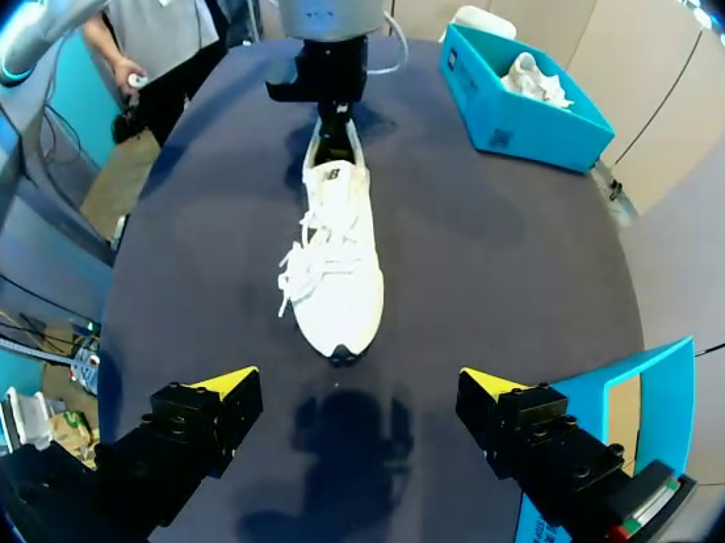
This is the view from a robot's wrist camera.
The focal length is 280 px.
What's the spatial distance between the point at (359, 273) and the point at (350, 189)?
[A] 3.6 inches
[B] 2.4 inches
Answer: A
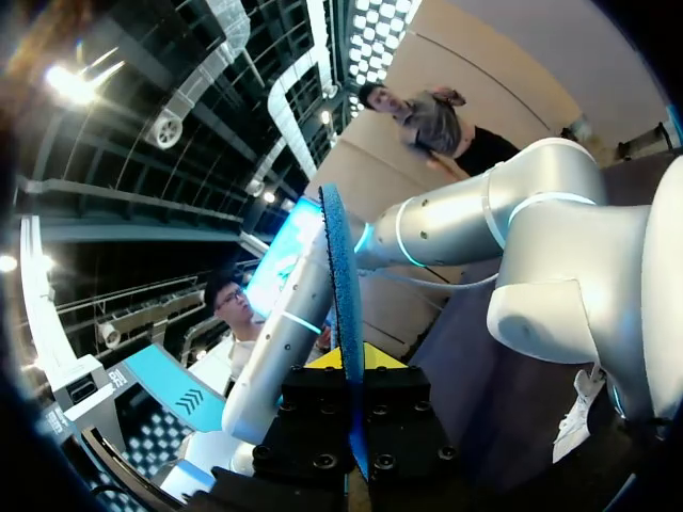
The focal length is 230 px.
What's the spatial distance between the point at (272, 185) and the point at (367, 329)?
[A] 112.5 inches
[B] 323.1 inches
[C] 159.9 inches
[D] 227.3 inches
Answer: D
